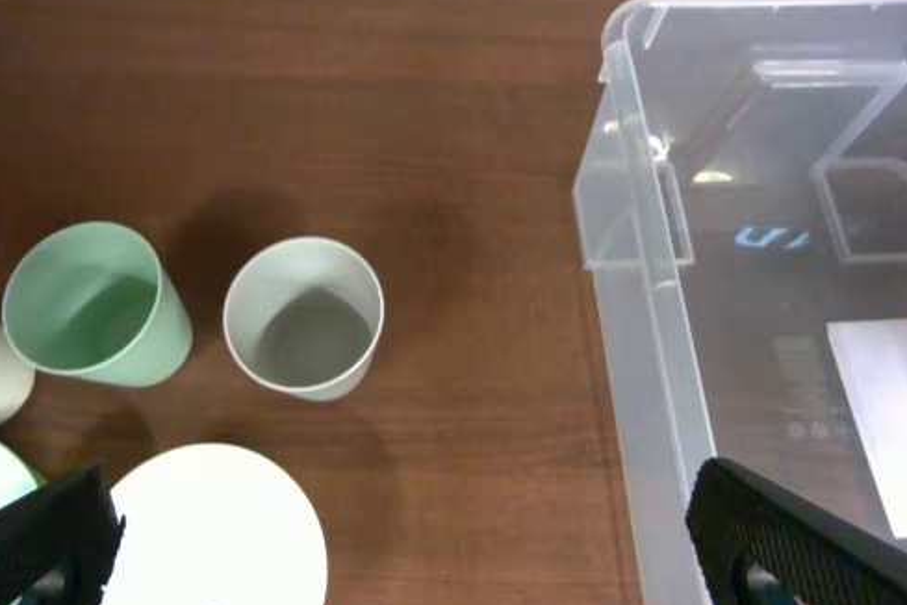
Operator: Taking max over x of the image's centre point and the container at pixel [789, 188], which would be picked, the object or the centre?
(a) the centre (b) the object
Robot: b
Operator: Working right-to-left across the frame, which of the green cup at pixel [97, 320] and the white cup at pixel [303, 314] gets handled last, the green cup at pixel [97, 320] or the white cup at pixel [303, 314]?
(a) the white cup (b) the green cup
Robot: b
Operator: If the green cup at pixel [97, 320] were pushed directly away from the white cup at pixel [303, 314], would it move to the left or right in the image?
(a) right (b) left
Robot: b
